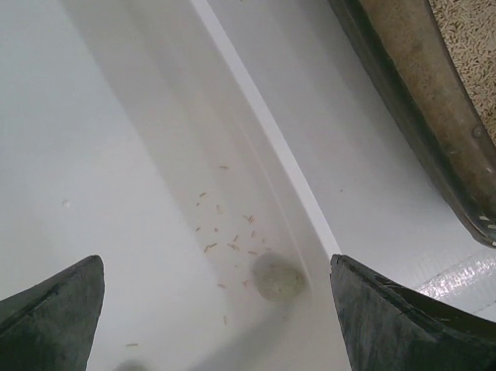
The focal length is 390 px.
jaw tip to the litter box located at <88, 117> distance: 224mm.
